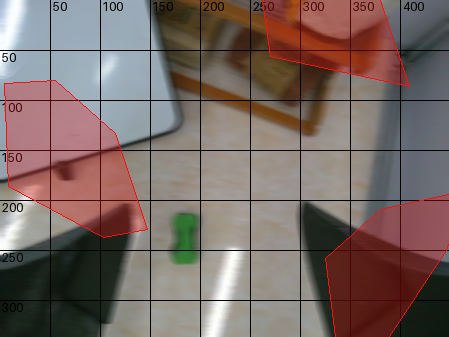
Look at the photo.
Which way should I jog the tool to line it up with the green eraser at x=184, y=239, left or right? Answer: left
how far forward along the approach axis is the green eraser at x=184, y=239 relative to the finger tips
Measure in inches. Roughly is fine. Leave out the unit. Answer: 4
